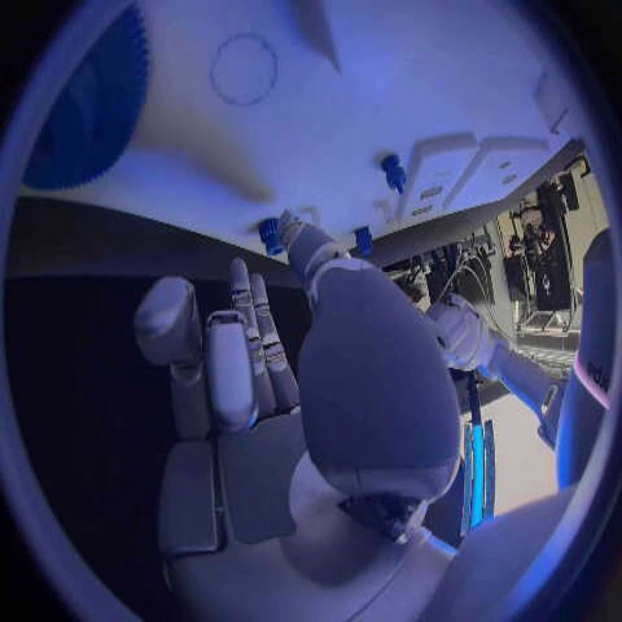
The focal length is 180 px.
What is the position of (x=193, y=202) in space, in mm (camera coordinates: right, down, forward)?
(-70, -54, 87)

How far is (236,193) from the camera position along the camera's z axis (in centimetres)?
9.7

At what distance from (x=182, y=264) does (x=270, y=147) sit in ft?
0.523

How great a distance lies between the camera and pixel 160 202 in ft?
0.239

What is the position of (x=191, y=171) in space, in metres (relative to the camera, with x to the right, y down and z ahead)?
(-0.059, -0.057, 0.067)

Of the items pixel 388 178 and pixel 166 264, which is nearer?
pixel 388 178

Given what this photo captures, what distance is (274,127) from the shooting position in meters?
0.063

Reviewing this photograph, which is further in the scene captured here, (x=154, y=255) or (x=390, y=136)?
(x=154, y=255)

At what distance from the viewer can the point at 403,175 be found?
3.89 inches

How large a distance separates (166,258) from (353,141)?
18.5cm

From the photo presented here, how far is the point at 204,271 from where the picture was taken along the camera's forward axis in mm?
206

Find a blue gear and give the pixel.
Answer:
(78,117)

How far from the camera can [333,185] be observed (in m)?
0.118

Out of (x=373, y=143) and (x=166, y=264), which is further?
(x=166, y=264)

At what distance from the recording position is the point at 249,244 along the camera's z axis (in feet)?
0.547

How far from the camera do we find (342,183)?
0.118 m

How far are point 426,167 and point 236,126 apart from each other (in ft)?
0.432

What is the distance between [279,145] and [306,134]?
1.5cm
